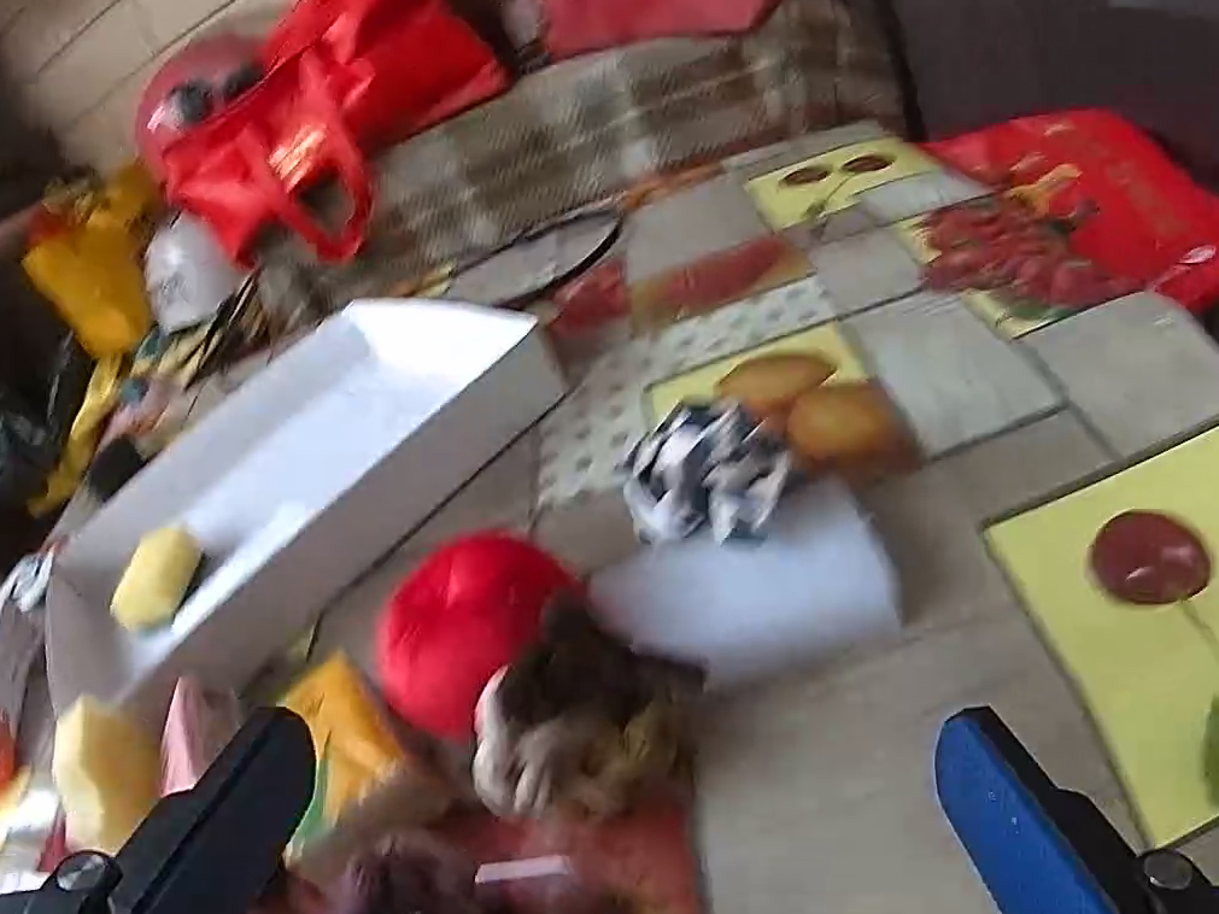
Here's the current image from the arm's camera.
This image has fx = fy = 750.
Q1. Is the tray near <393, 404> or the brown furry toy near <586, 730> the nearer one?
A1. The brown furry toy is in front.

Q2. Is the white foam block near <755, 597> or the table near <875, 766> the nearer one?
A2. The table is in front.

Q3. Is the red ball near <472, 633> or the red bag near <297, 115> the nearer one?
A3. The red ball is in front.

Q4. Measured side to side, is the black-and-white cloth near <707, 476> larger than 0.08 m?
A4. No.

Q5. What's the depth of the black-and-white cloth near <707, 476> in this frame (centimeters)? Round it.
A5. Estimated at 22 cm.

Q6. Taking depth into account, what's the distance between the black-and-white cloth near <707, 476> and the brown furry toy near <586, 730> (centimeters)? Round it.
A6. Around 8 cm.

